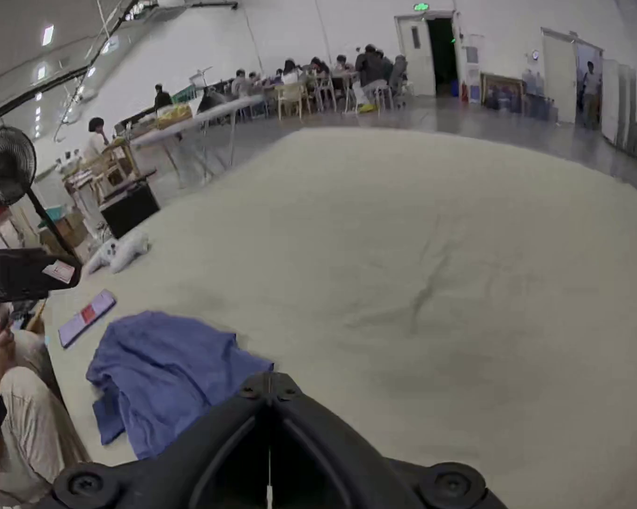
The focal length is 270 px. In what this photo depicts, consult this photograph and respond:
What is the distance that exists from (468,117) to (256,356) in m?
5.226

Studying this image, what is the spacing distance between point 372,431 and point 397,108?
554.3 centimetres

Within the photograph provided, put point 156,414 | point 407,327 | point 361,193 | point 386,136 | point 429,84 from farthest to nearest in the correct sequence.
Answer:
point 429,84, point 386,136, point 361,193, point 407,327, point 156,414

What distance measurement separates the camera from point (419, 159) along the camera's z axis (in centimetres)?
82.0

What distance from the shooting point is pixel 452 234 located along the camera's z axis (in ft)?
1.616

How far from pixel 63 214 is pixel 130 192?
149.0 centimetres

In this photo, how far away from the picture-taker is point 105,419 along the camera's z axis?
0.238m

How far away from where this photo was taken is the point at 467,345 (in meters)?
0.310

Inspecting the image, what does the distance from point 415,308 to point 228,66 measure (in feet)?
33.080

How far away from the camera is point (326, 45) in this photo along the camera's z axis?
5.886 meters

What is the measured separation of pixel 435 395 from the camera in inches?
10.49

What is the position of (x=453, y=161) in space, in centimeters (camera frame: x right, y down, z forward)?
(45.4, -30.4, 79.2)

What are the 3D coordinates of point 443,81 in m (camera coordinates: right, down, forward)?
(3.384, -4.367, 5.532)

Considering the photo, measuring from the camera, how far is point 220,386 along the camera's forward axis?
27.5 centimetres

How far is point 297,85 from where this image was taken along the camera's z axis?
4531 millimetres

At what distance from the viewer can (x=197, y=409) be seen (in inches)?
9.66

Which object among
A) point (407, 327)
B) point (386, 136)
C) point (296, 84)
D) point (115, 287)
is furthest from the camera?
point (296, 84)

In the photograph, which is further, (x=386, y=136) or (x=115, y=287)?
(x=386, y=136)

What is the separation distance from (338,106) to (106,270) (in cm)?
549.3

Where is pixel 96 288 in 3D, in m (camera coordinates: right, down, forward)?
(-0.555, 0.083, 0.508)

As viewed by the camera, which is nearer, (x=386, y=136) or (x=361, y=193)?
(x=361, y=193)

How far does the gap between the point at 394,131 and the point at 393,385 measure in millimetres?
1167

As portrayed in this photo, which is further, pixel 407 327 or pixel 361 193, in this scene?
pixel 361 193
